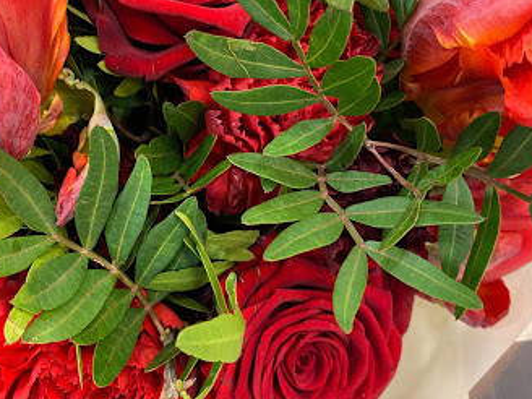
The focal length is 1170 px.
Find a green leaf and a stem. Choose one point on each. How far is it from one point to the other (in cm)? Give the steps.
Green leaf: at (399, 205), depth ~ 30.7 cm
Stem: at (122, 279), depth ~ 31.0 cm
Offset across the image ~ 7.6 cm
Depth offset = 31.0 - 30.7 = 0.3 cm
Total distance = sqrt(offset across the image**2 + depth offset**2) = sqrt(7.6**2 + 0.3**2) = 7.6 cm
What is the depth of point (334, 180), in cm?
31.1
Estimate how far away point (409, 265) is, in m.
0.305
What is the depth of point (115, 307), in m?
0.308
